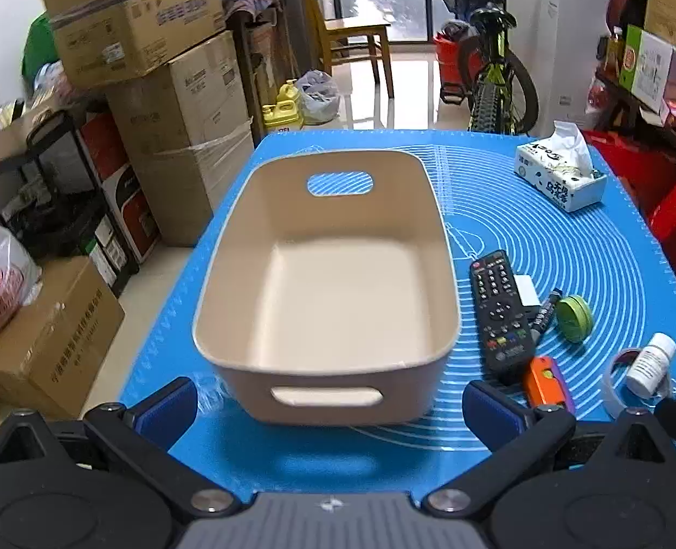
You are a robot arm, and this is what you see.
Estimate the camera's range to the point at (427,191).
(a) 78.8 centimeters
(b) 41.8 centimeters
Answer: b
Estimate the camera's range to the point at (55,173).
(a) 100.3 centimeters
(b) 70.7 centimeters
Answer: a
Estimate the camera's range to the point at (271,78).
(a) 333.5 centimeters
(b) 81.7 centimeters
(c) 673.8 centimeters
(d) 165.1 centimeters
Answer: d
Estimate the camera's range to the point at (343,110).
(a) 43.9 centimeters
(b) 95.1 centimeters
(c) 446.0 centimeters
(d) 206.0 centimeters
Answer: d
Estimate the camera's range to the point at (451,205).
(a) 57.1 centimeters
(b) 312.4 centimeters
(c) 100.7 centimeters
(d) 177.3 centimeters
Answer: a
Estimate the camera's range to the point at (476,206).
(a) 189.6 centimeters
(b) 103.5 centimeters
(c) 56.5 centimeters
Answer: c
